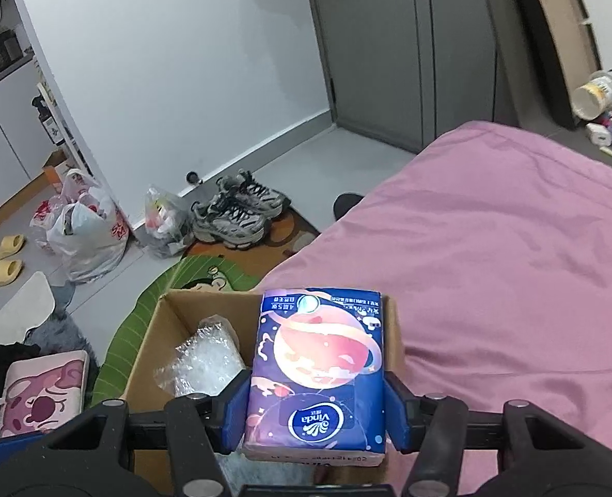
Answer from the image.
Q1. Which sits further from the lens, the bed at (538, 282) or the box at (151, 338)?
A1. The bed is the farther one.

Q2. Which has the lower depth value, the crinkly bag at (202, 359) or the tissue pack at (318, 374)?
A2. That's the tissue pack.

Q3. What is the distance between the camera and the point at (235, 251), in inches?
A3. The camera is 45 inches from the point at (235, 251).

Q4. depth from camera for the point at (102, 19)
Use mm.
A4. The point at (102, 19) sits about 858 millimeters away.

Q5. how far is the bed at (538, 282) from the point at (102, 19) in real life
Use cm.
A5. It comes to 120 centimeters.

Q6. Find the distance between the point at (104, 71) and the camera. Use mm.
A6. 946 millimeters or so.

